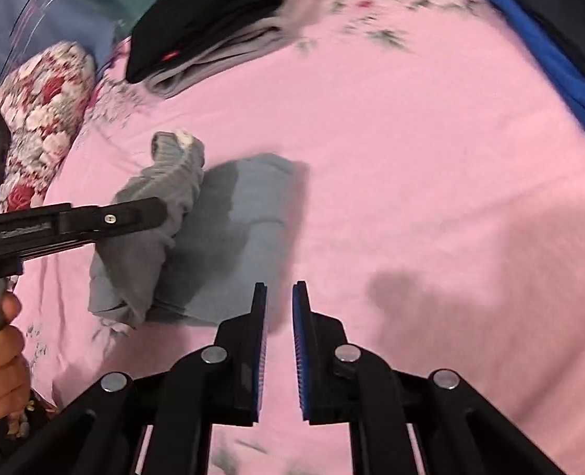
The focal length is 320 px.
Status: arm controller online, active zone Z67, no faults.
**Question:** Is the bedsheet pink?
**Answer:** Yes, it's pink.

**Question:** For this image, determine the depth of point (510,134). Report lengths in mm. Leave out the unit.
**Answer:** 198

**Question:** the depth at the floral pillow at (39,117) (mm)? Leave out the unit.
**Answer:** 519

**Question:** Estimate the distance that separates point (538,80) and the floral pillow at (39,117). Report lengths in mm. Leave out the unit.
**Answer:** 870

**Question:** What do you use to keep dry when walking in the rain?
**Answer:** An umbrella

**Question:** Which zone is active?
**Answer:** Zone Z67

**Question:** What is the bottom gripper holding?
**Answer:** The gripper at the bottom isn't holding anything.

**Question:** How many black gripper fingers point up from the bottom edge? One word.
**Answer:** Two

